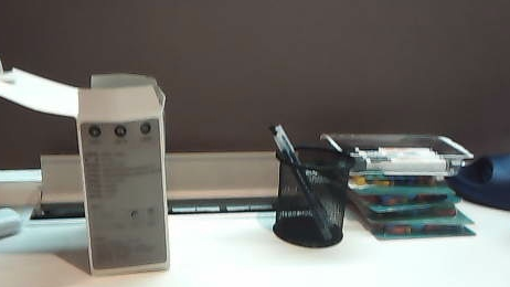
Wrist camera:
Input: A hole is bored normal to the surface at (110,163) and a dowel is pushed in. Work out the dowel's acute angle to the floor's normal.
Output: Approx. 88°
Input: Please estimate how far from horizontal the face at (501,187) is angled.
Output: Approx. 80°
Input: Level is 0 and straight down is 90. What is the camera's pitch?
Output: Approx. 16°
